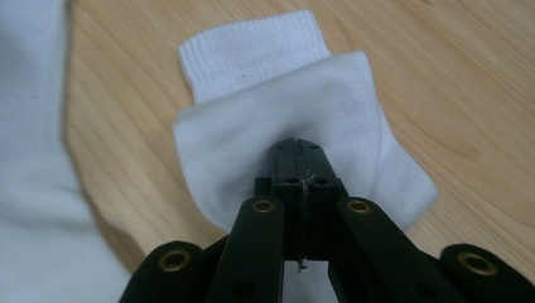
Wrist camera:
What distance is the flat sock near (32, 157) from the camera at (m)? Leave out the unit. 0.105
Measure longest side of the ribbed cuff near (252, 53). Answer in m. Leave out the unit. 0.068
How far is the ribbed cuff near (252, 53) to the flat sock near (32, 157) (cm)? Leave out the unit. 9.6
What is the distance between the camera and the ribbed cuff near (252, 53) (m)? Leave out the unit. 0.116
